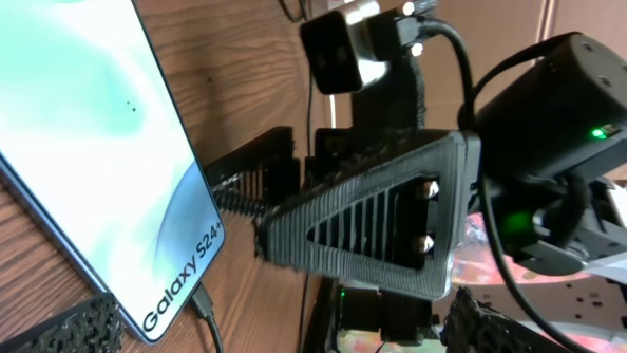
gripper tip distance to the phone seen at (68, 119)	3.7 in
